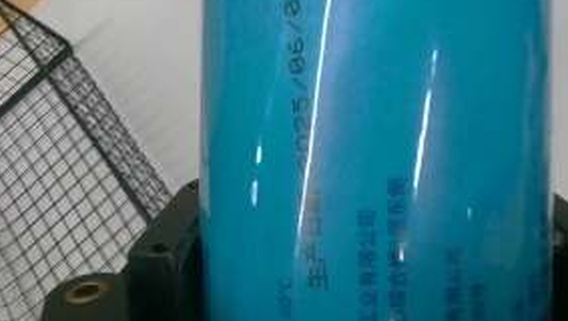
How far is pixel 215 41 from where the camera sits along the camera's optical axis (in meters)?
0.067

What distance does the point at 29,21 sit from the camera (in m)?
0.325

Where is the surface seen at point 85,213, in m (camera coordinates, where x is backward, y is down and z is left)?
(-0.321, 0.039, 0.143)

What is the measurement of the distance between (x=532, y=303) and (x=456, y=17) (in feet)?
0.140

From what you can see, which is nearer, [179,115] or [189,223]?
[189,223]

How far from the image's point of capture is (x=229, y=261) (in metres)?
0.065

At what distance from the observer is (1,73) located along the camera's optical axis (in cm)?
37.0

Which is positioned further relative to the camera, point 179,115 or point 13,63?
point 13,63

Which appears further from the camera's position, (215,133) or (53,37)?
(53,37)

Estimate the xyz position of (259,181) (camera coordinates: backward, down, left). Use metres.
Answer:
(-0.061, 0.003, 0.003)

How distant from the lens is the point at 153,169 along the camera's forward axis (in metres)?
0.314

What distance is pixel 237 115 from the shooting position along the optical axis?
63 millimetres

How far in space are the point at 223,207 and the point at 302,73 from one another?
0.023m

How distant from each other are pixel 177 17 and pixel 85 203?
15.5 cm

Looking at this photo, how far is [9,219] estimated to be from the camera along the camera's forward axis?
337 millimetres

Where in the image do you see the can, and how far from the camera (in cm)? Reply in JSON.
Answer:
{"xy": [376, 179], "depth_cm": 5.6}

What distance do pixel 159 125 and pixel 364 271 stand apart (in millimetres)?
287

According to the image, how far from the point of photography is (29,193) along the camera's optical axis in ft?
1.108
